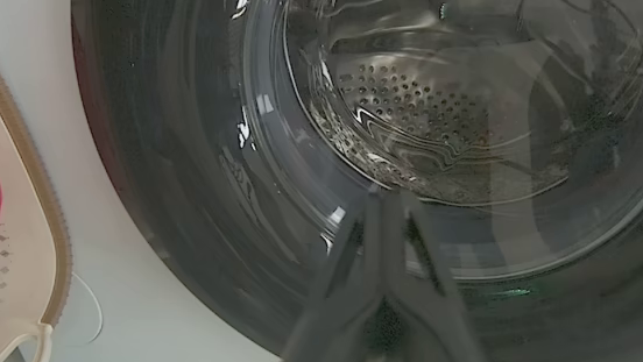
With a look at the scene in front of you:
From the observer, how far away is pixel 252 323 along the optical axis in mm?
413

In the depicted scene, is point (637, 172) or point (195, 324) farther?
point (195, 324)

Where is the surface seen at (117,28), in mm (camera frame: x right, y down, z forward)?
(-116, -87, 331)

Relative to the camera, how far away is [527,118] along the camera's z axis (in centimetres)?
35.6

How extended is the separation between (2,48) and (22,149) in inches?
2.86

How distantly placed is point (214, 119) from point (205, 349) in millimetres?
235

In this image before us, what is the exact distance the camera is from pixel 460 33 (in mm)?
342

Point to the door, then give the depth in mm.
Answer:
[471, 41], 344 mm

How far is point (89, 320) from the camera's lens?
0.528m

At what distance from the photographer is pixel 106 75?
1.146ft

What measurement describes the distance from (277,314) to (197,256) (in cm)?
6.7

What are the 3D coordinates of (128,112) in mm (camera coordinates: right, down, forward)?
(-116, -42, 360)

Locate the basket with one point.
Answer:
(6, 189)

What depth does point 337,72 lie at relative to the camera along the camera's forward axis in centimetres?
37.7

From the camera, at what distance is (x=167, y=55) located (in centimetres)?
33.7

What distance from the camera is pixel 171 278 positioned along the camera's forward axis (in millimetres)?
478

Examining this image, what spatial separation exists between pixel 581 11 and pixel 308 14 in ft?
0.555
